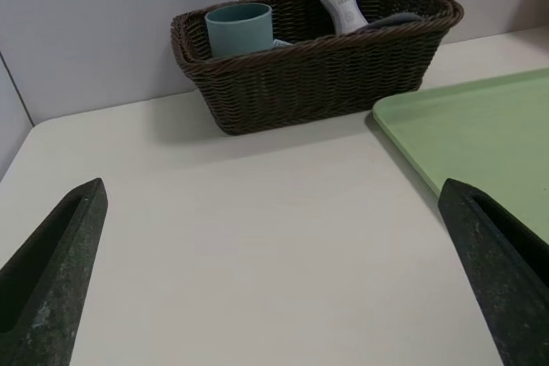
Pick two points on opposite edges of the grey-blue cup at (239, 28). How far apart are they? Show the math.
Actual size ≈ 6.7 cm
Edge pixels: (208, 33), (272, 24)
Size in the image = sqrt((272 - 208)^2 + (33 - 24)^2) = 65 px
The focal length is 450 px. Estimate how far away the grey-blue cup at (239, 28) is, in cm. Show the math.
Depth = focal length * actual size / size in the image = 450 * 6.7 / 65 = 46.4 cm
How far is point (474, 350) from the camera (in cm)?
26.0
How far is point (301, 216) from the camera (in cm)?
37.9
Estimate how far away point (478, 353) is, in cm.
25.8
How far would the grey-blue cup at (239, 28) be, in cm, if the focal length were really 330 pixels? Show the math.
Depth = focal length * actual size / size in the image = 330 * 6.7 / 65 = 34.0 cm
